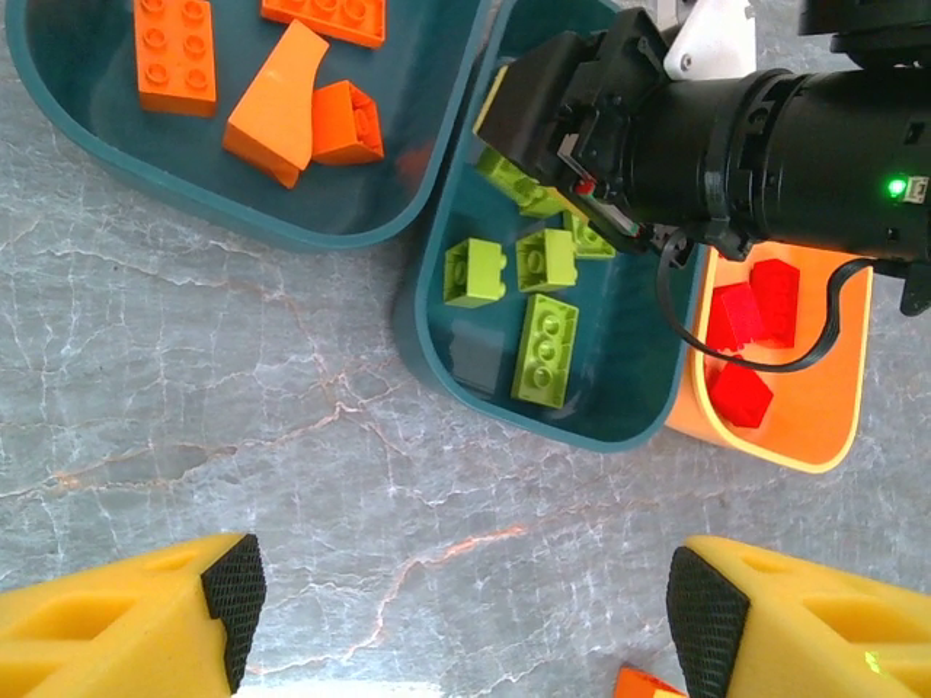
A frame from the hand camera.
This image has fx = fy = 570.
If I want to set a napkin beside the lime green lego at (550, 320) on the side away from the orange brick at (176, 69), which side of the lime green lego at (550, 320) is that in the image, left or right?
Right.
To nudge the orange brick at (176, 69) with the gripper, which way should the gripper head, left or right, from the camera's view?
Left.
